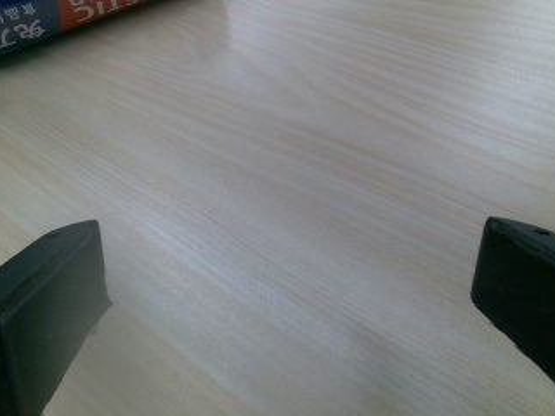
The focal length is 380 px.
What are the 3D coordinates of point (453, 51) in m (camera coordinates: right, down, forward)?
(0.100, -0.090, 0.221)

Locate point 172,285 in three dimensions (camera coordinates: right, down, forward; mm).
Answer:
(-42, 31, 149)

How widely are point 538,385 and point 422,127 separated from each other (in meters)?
0.117

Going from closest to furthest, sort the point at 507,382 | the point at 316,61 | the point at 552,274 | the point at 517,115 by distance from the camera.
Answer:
the point at 552,274, the point at 507,382, the point at 517,115, the point at 316,61

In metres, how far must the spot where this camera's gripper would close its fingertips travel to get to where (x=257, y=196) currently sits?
0.059

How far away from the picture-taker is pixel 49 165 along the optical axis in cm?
17.9

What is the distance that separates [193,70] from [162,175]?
7.5cm

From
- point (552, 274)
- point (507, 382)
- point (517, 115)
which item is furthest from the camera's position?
point (517, 115)

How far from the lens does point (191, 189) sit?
0.563 feet

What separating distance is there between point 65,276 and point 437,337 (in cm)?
12.5

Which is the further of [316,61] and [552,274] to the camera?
[316,61]

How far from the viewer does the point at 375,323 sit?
142mm

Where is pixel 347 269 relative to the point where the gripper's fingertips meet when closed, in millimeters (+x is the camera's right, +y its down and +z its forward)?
(26, 18, 40)

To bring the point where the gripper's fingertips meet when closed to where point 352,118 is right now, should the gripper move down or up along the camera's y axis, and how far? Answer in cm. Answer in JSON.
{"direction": "up", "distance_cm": 5.2}

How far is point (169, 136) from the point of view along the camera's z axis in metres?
0.188

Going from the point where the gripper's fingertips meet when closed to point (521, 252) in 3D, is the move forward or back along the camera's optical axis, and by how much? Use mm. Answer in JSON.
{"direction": "back", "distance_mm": 32}

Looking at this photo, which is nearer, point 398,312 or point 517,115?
point 398,312

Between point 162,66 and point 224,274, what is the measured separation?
5.33 inches

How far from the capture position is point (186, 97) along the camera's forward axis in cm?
20.2

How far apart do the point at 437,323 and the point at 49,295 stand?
0.129m

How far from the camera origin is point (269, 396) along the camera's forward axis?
129mm

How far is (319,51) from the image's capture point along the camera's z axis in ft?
0.727

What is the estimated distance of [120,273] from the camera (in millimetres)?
151

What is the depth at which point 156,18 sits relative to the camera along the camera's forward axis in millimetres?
240

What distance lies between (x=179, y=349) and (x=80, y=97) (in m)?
0.151

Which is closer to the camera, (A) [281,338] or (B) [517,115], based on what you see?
(A) [281,338]

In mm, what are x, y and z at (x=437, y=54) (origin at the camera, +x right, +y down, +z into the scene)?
(91, -87, 220)
